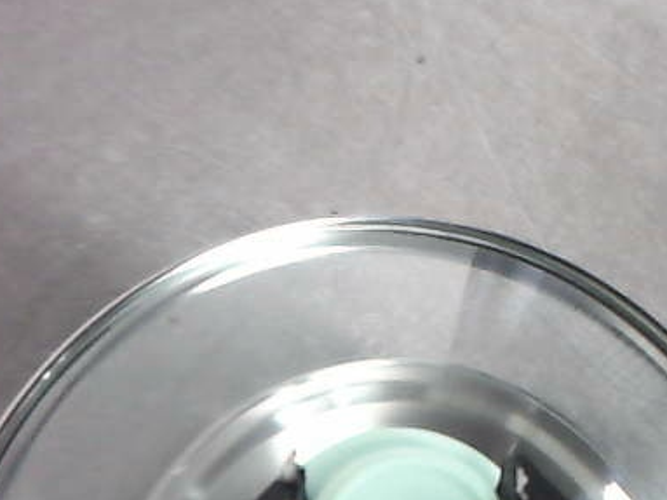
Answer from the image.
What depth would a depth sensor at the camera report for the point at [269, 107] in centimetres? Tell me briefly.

Approximately 47 centimeters.

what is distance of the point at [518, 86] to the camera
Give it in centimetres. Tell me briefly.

Approximately 49 centimeters.

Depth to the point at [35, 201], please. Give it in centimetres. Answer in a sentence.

The point at [35, 201] sits about 43 centimeters away.

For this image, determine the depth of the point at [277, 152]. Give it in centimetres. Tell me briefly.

Maybe 45 centimeters.

